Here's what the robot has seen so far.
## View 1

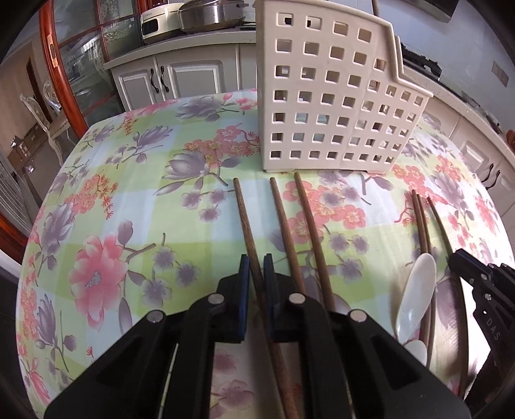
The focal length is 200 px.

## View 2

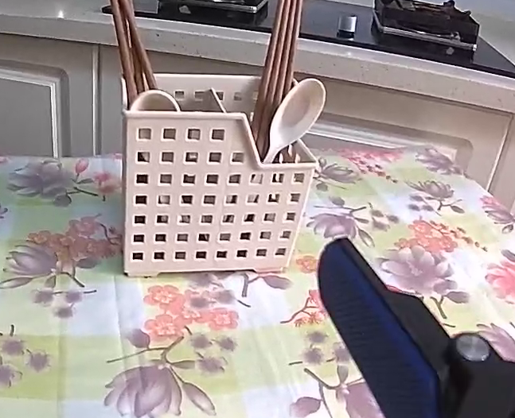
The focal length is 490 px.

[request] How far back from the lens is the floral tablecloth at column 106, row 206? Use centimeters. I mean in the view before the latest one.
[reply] 16.1 centimeters
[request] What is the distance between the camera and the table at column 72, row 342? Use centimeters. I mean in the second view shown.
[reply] 32.1 centimeters
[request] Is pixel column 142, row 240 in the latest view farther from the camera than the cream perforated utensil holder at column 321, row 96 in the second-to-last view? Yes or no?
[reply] yes
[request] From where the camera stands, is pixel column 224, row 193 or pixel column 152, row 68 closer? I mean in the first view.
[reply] pixel column 224, row 193
